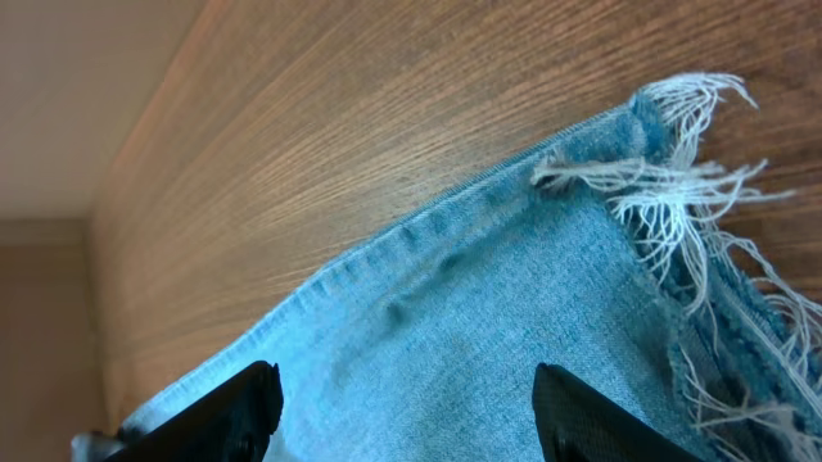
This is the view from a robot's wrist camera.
In image space, the end effector points at the frayed hem @ x=680, y=180 after moving up.
Compared with the fingertips, the frayed hem @ x=680, y=180 sits off to the side by 69 mm right.
